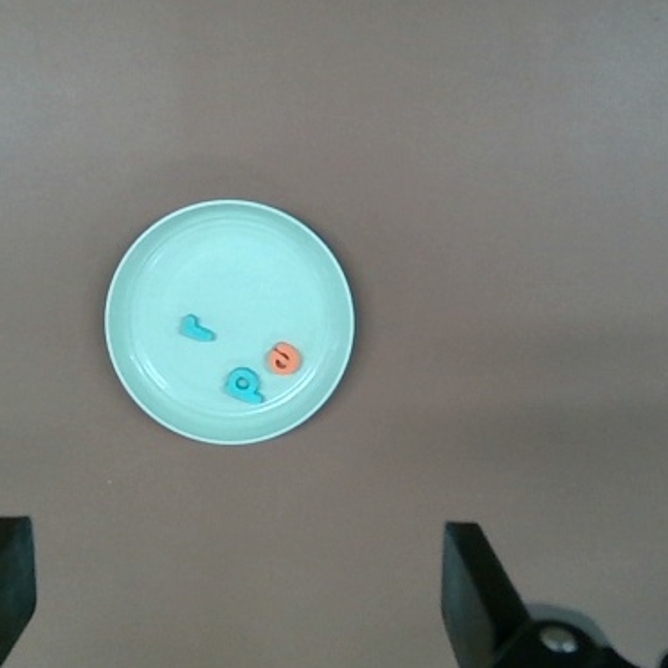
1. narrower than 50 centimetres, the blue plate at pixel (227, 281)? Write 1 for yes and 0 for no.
1
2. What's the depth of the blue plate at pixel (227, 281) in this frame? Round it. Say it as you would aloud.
fifty-seven centimetres
